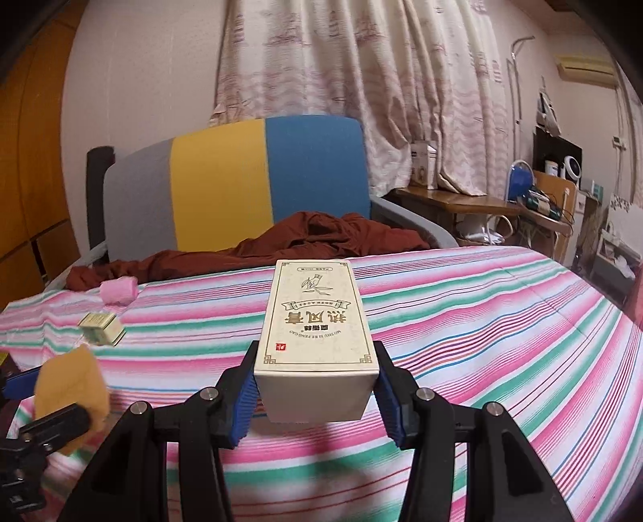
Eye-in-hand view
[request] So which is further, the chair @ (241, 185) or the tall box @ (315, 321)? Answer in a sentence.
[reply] Of the chair @ (241, 185) and the tall box @ (315, 321), the more remote from the camera is the chair.
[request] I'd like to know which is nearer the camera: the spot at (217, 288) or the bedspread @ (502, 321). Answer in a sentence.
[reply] Of the spot at (217, 288) and the bedspread @ (502, 321), the one in front from the camera's view is the bedspread @ (502, 321).
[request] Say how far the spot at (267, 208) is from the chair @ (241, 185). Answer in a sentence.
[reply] The spot at (267, 208) and the chair @ (241, 185) are 5.1 inches apart.
